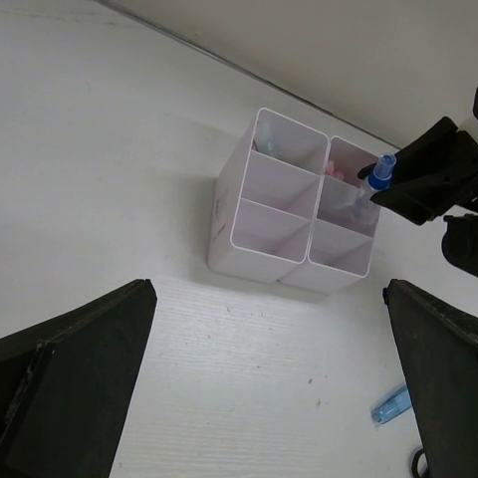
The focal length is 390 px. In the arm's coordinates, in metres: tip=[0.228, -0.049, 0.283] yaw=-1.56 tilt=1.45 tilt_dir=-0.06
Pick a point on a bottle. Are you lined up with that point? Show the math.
Bottle: at (365, 211)
Spot straight below the gripper: (128, 397)
Error right in the picture ≈ 0.234 m
Error up in the picture ≈ 0.234 m
Picture right, in the arm's axes = (cos(yaw), sin(yaw)) = (cos(-1.56), sin(-1.56)) = (0.011, -1.000)
Picture up, in the arm's axes = (-sin(yaw), cos(yaw)) = (1.000, 0.011)
Move = error right × picture right + error up × picture up = 0.234 × (0.011, -1.000) + 0.234 × (1.000, 0.011) = (0.237, -0.231) m
Goal = tip + move = (0.228, -0.049) + (0.237, -0.231) = (0.465, -0.280) m
Length of the move = √(0.237² + (-0.231)²) = 0.331 m
Lined up (within 0.02 m)? 0.331 ≥ 0.02, so no
